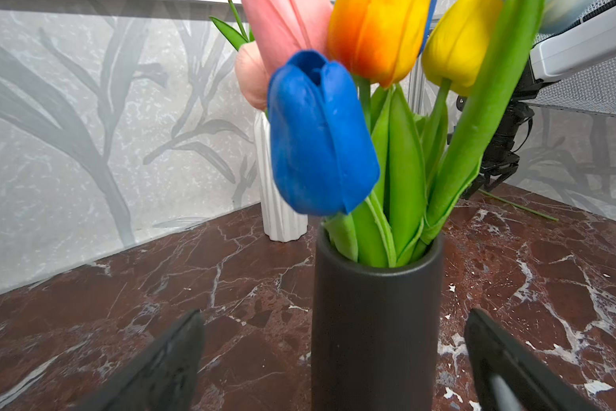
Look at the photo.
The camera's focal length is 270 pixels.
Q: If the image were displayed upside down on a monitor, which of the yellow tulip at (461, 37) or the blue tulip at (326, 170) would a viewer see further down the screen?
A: the yellow tulip
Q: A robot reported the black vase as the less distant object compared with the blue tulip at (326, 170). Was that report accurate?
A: no
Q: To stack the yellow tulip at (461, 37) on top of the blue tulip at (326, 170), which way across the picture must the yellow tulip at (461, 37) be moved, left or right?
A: left
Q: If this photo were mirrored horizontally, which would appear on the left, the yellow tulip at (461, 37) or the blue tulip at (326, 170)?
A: the yellow tulip
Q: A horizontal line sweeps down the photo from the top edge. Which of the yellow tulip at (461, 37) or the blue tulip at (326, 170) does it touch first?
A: the yellow tulip
